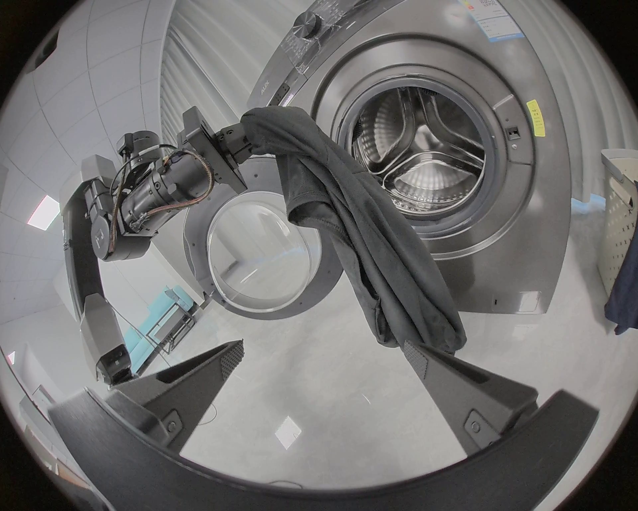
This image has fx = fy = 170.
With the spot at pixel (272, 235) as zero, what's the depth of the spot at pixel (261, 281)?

approximately 65 mm

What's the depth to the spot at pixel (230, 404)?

approximately 620 mm

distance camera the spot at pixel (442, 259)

approximately 362 mm

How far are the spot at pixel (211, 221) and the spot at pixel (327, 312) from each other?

approximately 655 mm

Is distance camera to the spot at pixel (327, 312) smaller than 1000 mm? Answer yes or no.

yes

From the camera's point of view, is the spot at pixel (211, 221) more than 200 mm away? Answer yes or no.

yes

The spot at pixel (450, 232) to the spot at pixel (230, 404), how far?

approximately 1106 mm

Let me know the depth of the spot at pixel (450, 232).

approximately 317 mm

